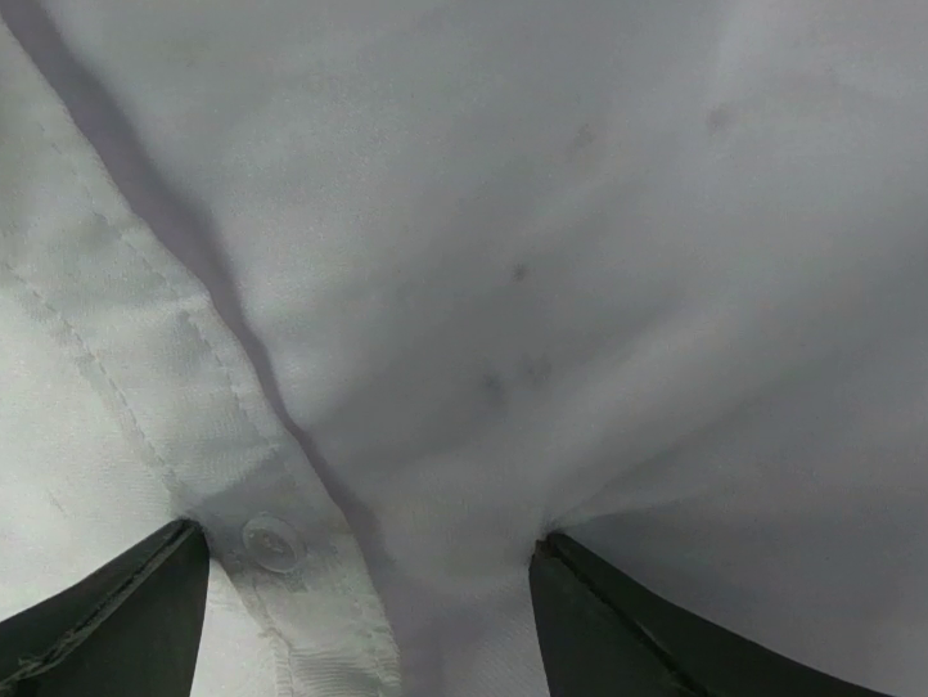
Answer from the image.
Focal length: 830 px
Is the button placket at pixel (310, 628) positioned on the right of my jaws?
no
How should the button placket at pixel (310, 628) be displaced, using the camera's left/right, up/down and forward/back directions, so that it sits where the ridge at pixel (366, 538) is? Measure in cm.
right: 1.0 centimeters; up: 1.8 centimeters; back: 1.3 centimeters
